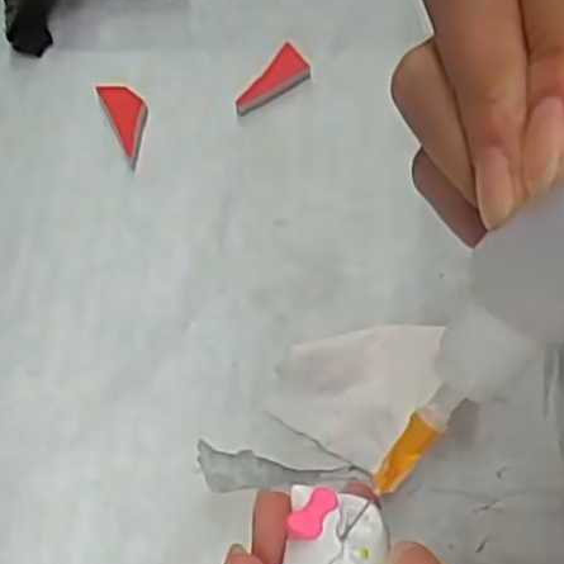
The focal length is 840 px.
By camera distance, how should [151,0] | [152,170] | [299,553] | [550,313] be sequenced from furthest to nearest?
[151,0]
[152,170]
[299,553]
[550,313]

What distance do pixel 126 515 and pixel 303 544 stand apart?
120 mm

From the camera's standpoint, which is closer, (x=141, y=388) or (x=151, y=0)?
(x=141, y=388)

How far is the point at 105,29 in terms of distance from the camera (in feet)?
1.232

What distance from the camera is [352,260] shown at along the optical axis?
0.990ft

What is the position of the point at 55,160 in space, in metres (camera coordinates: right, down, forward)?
(-0.087, -0.046, 0.336)

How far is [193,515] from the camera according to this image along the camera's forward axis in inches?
10.20

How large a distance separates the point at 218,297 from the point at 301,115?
0.282 ft

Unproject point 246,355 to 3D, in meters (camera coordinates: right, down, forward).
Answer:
(-0.012, 0.025, 0.287)

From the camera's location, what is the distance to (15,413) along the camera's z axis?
0.286m

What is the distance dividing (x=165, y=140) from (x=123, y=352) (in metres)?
0.091

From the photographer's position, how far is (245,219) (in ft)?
1.029

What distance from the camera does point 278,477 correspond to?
26.7cm

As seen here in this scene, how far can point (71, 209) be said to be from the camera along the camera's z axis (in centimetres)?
32.5

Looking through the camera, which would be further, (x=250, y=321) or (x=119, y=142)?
(x=119, y=142)

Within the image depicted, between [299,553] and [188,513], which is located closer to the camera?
[299,553]

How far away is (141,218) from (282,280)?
0.196ft

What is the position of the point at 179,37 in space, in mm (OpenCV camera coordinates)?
(-42, -101, 367)

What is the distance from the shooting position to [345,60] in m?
0.348

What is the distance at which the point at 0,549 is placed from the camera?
0.860 ft

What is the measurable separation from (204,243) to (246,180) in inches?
1.22

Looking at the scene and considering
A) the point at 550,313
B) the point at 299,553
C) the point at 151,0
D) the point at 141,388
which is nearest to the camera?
the point at 550,313

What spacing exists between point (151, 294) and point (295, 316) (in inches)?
2.05
